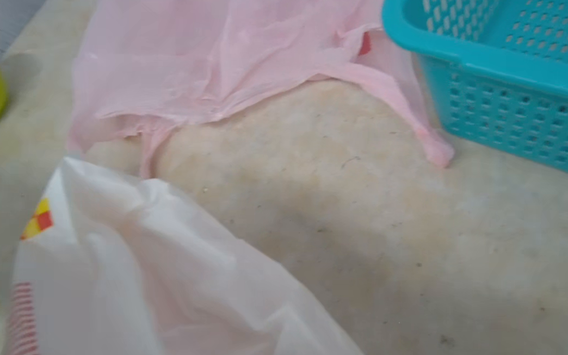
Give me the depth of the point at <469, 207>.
The camera depth at the point at <469, 207> is 247 mm.
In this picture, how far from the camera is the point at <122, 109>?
Looking through the camera, the point at <122, 109> is about 368 mm away.
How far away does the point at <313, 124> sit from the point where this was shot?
From the viewpoint of this photo, the point at <313, 124> is 332 mm away.
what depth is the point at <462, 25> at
The distance between the camera and the point at <462, 25> comes out to 276 mm.
